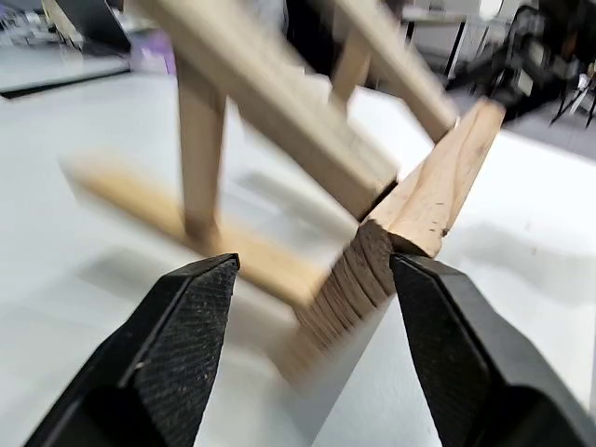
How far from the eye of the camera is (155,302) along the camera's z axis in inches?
2.54

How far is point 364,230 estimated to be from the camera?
100 mm

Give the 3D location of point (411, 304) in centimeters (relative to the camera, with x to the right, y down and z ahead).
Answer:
(3.0, 1.8, 8.1)

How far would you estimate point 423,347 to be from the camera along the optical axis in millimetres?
75

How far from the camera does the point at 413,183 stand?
0.374 ft

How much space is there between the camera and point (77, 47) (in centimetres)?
78.2

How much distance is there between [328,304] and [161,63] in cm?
75.5

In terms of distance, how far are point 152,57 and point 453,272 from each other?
31.39 inches

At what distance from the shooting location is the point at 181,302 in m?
0.065

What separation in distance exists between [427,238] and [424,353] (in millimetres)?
37

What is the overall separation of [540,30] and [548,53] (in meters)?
0.020

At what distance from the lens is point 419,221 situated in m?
0.098

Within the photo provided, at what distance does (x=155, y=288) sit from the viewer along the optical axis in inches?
2.70

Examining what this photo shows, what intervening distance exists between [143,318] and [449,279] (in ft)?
0.229

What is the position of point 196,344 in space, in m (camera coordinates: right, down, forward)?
(-0.028, 0.026, 0.071)

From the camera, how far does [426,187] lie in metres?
0.113

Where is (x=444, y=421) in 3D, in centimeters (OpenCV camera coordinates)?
(3.2, 4.1, 6.5)

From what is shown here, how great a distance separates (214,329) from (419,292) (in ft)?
0.195
